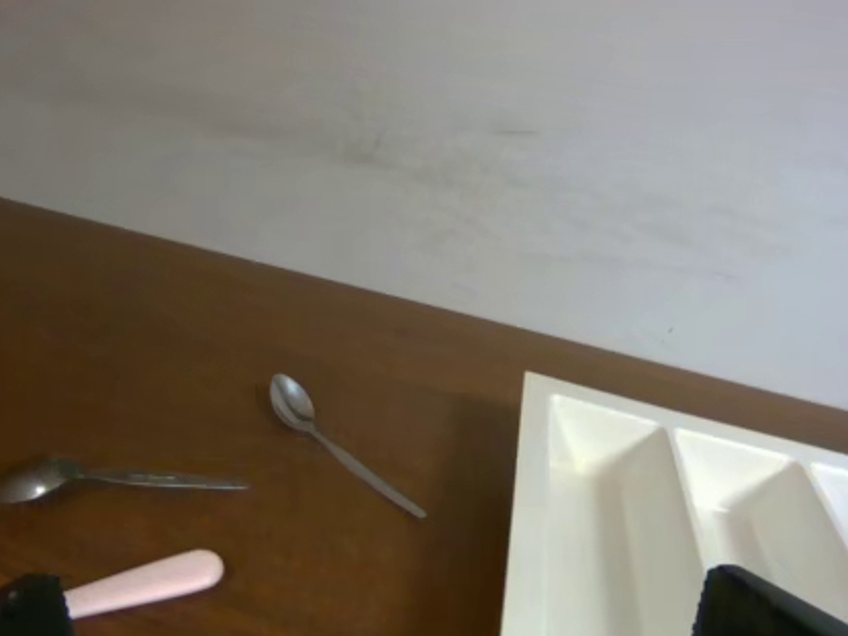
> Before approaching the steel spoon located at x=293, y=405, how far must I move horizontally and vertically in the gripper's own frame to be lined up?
Left: 6.3 cm / down: 14.2 cm
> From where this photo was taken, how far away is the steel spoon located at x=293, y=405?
43.8 cm
